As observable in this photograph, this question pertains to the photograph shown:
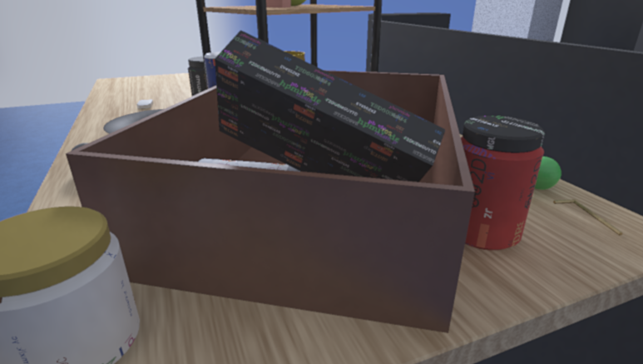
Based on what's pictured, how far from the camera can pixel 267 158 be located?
1.995 ft

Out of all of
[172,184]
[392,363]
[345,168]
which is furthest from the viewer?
[345,168]

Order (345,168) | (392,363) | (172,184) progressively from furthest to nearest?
1. (345,168)
2. (172,184)
3. (392,363)

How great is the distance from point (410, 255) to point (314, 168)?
0.121 meters

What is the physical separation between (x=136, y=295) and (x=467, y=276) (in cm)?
29.1

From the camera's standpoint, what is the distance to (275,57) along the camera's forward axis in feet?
1.003

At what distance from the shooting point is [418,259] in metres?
0.276

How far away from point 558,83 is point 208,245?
0.782 meters

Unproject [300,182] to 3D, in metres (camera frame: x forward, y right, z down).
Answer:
(0.271, -0.014, 0.000)

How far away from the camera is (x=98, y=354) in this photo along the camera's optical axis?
0.257 metres

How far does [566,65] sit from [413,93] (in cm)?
38.2

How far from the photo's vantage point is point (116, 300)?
26.3 cm

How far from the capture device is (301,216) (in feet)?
0.929

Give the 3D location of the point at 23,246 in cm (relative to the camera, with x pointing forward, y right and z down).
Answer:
(23.9, -17.8, 3.9)

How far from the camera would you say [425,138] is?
295 millimetres

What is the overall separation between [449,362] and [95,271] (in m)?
0.252

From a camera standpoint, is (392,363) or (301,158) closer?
(392,363)

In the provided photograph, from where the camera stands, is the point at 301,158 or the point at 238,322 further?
the point at 301,158

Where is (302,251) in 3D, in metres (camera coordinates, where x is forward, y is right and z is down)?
(0.296, -0.014, 0.052)

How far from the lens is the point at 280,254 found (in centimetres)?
30.2

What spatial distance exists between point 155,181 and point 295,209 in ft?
0.360

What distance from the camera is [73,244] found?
241 mm
